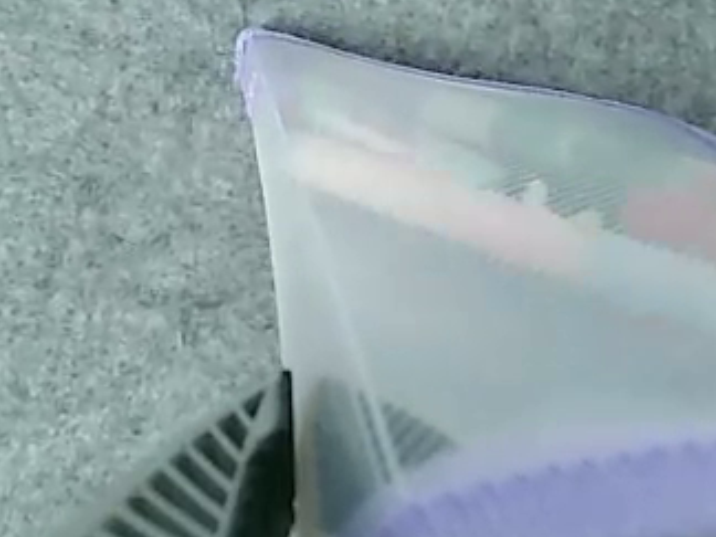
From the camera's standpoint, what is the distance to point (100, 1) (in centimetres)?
27.4

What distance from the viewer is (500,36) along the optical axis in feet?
0.94

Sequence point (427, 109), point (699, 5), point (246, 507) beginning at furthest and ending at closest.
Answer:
point (699, 5), point (427, 109), point (246, 507)

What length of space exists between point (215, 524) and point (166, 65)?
192 mm

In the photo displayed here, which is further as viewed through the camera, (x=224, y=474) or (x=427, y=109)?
(x=427, y=109)

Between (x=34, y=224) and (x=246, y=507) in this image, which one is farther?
(x=34, y=224)

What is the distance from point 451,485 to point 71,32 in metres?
0.21

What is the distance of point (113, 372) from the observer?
0.897ft

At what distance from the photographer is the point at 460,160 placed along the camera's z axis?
9.82 inches

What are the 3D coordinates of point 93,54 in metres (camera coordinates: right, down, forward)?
(-0.072, -0.059, 0.273)

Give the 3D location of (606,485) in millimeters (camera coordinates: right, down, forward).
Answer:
(24, 21, 96)

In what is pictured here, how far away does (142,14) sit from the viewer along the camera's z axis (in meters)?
0.28

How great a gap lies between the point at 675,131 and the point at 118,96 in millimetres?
158

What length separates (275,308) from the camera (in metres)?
0.28

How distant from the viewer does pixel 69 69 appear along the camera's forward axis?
27.3 cm

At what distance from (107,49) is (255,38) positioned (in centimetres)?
4.0

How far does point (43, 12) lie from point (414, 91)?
10.3 cm

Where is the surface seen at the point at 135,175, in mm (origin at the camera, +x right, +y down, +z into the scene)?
(-61, -26, 274)

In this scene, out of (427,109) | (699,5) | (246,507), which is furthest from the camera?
(699,5)

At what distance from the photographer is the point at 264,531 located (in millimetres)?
116

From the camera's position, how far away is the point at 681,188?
0.870ft

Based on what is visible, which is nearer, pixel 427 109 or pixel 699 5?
pixel 427 109

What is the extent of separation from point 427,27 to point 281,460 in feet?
0.59
